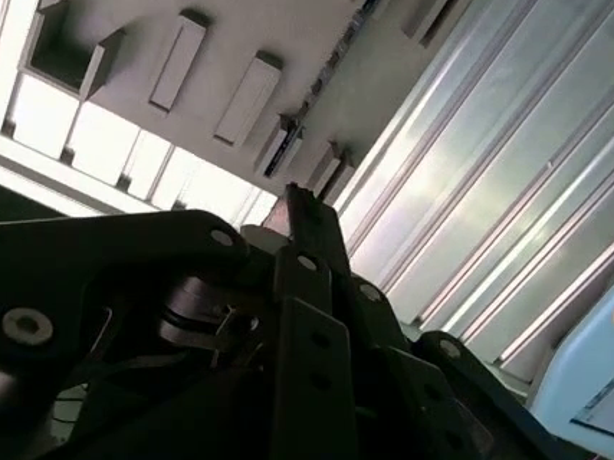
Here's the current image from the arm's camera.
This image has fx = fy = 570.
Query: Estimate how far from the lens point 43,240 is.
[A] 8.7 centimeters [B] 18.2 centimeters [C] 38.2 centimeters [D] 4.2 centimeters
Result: [A]
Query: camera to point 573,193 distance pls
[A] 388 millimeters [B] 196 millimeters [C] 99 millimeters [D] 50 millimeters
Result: [A]
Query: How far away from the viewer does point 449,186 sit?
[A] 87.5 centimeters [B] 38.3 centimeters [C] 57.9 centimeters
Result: [B]
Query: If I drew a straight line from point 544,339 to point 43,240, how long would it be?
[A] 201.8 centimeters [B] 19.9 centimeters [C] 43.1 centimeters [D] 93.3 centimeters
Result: [C]
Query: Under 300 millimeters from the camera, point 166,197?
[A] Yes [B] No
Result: [B]
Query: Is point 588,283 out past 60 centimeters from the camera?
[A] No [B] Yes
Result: [A]
